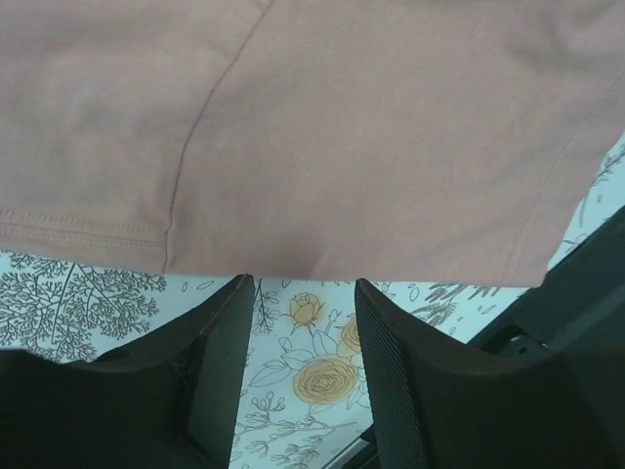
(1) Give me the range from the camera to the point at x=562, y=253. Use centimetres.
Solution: ~21.0cm
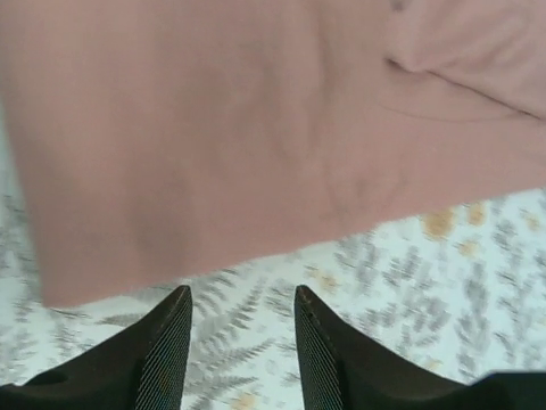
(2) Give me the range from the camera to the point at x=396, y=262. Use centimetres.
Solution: ~32.4cm
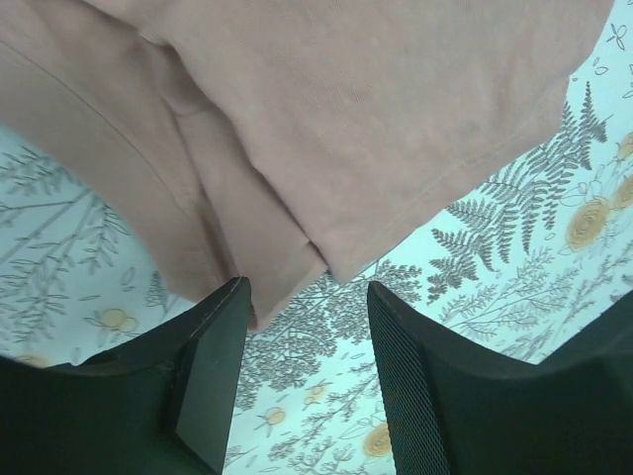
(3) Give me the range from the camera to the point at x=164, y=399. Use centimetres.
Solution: ~6.7cm
